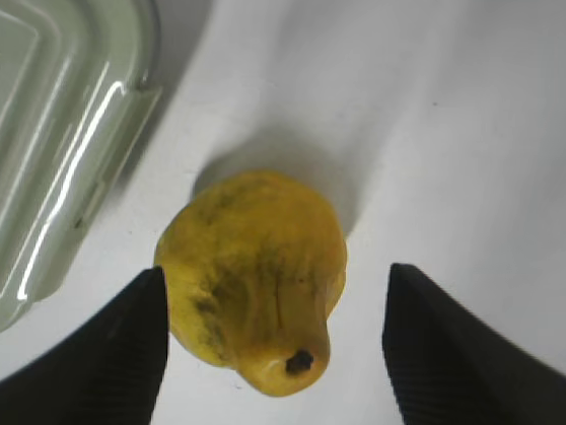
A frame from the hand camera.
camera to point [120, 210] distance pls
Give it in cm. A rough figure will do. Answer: 22 cm.
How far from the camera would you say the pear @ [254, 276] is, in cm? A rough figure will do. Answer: Approximately 15 cm.
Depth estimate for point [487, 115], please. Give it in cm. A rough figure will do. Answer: It's about 19 cm away.
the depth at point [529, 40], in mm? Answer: It's roughly 177 mm from the lens.
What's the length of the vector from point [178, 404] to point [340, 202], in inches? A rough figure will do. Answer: 5 in
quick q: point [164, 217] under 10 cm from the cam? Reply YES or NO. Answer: NO.
